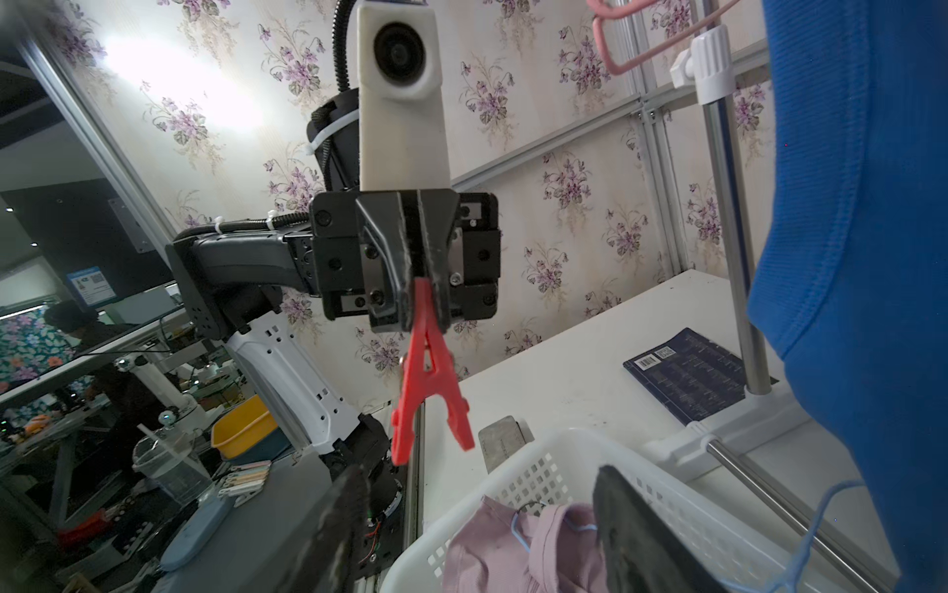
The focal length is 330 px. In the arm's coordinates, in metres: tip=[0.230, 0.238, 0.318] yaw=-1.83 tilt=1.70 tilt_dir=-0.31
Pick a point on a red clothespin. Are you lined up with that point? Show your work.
Red clothespin: pixel (439, 379)
Going straight down, the gripper lands: below the picture
Error right in the picture ≈ -0.011 m
Error up in the picture ≈ 0.037 m
Picture right, in the arm's axes = (cos(yaw), sin(yaw)) = (cos(-1.83), sin(-1.83)) = (-0.256, -0.967)
Picture up, in the arm's axes = (-sin(yaw), cos(yaw)) = (0.967, -0.256)
Move = error right * picture right + error up * picture up = -0.011 * (-0.256, -0.967) + 0.037 * (0.967, -0.256) = (0.039, 0.001) m
Goal = tip + move = (0.230, 0.238) + (0.039, 0.001) = (0.269, 0.239) m
Distance to move = sqrt(0.039^2 + 0.001^2) = 0.039 m
Lined up (within 0.02 m)? 0.039 >= 0.02, so no
